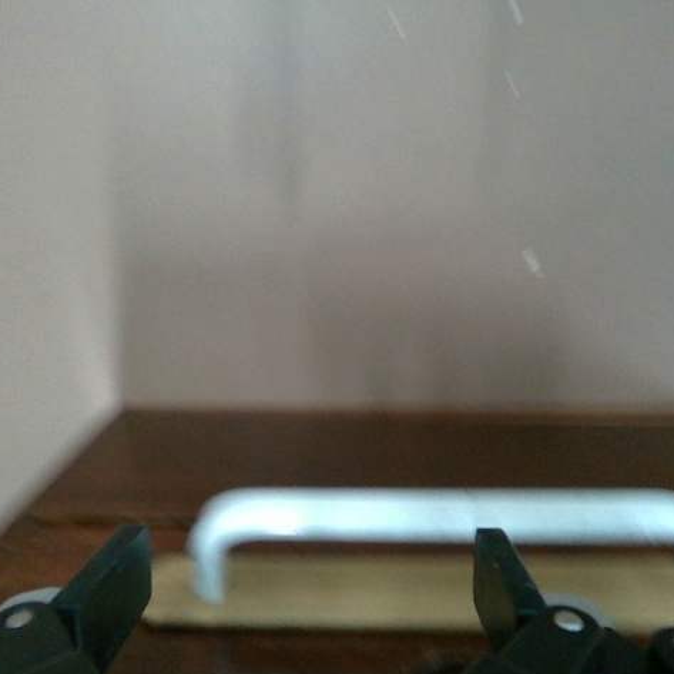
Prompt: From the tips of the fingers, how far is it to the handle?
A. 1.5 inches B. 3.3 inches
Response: A

